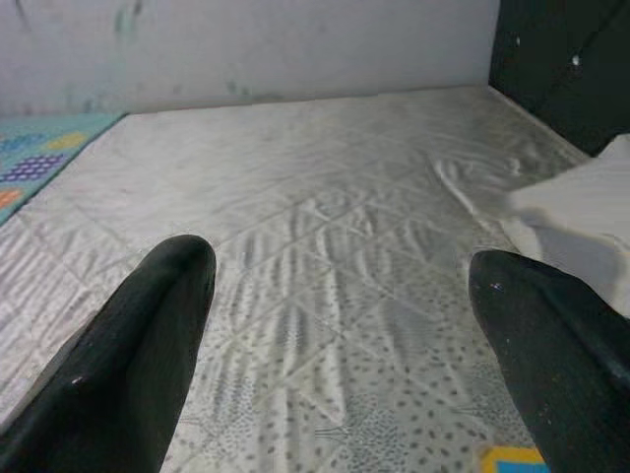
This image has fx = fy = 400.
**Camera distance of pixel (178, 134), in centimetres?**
The depth is 113.1cm.

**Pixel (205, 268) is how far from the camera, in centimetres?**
Approximately 9.4cm.

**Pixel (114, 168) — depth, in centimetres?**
97.3cm or so.

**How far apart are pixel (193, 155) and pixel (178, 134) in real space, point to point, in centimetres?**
It's about 17.7cm.

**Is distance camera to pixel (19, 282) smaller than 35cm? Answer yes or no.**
no

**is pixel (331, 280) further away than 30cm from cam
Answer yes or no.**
yes

